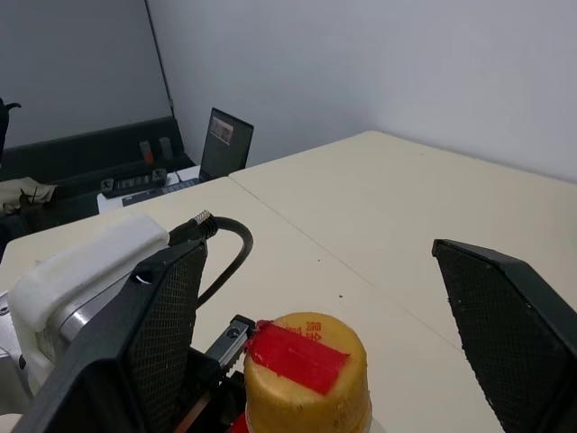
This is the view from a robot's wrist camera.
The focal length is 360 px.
Operator: Camera-to-yellow cap range in mm? Reply in plain English.
Robot: The yellow cap is at a depth of 103 mm.
